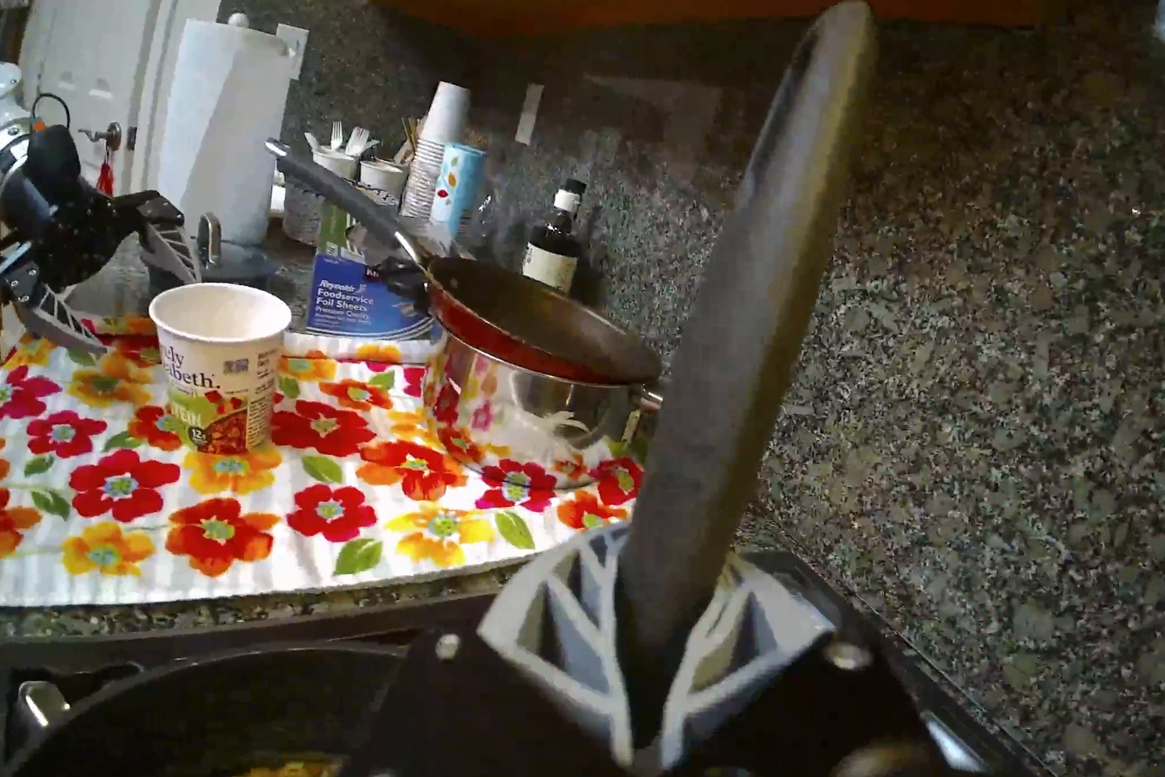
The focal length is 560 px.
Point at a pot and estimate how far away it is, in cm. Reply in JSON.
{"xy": [565, 432], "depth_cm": 41.8}
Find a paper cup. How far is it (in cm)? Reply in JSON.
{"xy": [198, 348], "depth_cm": 30.8}
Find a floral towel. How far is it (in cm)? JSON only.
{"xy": [371, 518], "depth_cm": 34.8}
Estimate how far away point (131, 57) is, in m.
1.053
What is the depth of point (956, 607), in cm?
38.3
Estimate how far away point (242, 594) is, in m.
0.253
